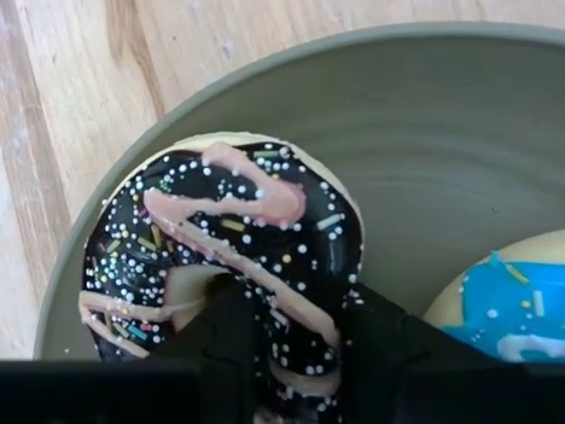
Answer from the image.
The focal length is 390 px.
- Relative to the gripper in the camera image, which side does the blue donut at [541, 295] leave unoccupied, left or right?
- Left.
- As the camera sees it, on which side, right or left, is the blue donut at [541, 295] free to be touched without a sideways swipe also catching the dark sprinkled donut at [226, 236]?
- Right.
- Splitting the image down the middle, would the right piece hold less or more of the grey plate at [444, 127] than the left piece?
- More.
